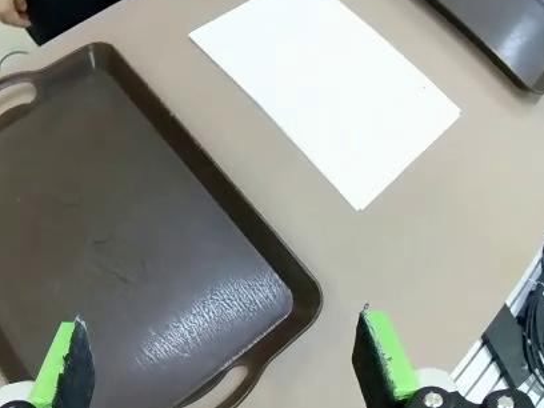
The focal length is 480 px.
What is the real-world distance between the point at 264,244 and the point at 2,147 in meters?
0.302

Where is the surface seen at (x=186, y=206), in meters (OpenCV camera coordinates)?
(-0.086, 0.002, 0.480)

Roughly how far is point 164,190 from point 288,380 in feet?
0.745

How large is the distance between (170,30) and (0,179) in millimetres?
275

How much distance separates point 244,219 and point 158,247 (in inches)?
3.53

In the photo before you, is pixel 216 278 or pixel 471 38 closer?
pixel 216 278

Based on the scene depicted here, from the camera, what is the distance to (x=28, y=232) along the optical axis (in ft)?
1.438

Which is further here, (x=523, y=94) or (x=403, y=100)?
(x=523, y=94)

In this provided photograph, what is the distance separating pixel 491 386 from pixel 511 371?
37 mm

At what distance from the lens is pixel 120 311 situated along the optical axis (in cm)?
43.2

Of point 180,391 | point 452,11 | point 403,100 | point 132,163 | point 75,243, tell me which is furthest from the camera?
point 452,11

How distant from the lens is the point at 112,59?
1.665 feet

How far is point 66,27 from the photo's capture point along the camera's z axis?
0.783m

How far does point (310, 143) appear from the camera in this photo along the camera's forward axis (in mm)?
539

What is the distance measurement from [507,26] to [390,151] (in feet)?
1.150

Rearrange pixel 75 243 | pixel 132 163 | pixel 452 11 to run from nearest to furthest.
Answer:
1. pixel 75 243
2. pixel 132 163
3. pixel 452 11

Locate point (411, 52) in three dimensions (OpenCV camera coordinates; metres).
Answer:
(0.195, -0.203, 0.620)

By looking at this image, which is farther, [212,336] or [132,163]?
[132,163]

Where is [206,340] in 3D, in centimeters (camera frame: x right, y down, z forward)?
(-6.0, 12.9, 43.8)

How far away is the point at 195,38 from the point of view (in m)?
0.563

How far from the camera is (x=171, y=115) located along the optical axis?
485mm

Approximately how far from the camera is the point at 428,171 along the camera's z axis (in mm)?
557

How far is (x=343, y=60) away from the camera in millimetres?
592
